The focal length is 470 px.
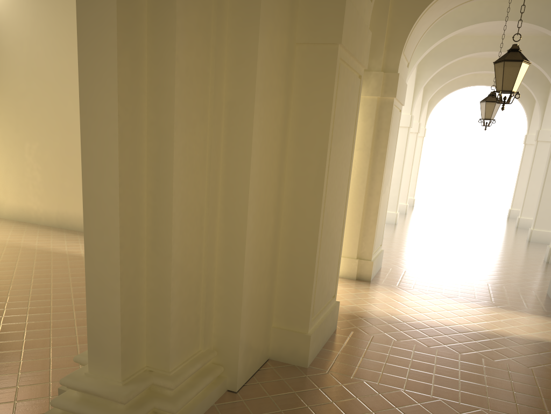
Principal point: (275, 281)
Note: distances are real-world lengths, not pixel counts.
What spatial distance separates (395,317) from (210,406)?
4089 millimetres

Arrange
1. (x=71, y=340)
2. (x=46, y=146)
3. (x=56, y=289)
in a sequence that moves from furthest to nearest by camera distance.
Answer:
(x=46, y=146) → (x=56, y=289) → (x=71, y=340)

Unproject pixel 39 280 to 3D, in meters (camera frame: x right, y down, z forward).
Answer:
(-4.05, -0.03, 8.10)

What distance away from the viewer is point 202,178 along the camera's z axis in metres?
4.23

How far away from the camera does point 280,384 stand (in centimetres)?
526

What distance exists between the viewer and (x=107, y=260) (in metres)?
3.79

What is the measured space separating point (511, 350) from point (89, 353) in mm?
5689

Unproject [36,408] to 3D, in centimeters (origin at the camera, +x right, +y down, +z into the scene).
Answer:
(-224, 119, 443)

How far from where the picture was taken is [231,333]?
4845 millimetres

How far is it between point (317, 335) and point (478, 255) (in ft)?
30.7

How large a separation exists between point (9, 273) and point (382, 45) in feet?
25.8

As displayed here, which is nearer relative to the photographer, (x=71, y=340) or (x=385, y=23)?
(x=71, y=340)

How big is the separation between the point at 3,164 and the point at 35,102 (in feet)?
6.72

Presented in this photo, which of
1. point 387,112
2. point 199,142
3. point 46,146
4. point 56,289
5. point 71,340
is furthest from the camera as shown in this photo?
point 46,146

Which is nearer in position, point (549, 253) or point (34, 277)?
point (34, 277)

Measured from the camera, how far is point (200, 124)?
405cm

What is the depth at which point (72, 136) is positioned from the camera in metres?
11.6

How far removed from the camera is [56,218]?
12.4m

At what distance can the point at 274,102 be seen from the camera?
182 inches

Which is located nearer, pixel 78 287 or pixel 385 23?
pixel 78 287

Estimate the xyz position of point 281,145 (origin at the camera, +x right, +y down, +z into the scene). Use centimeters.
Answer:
(7, -145, 500)

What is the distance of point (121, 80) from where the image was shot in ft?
11.2

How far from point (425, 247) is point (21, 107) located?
11574 mm
